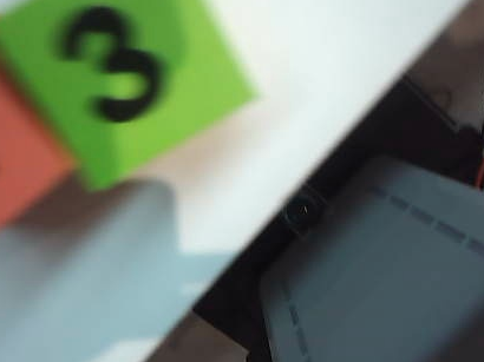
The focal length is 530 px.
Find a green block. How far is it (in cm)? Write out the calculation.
Position in the image: (117, 52)
Endpoints: (40, 110), (205, 9)
Size in pixels = sqrt((205 - 40)^2 + (110 - 9)^2) = 193 px
True size: about 4.8 cm
Depth = focal length * true size / size in pixels = 530 * 4.8 / 193 = 13.2 cm
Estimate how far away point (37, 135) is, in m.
0.134
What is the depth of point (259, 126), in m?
0.192
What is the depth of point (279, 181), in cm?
19.9
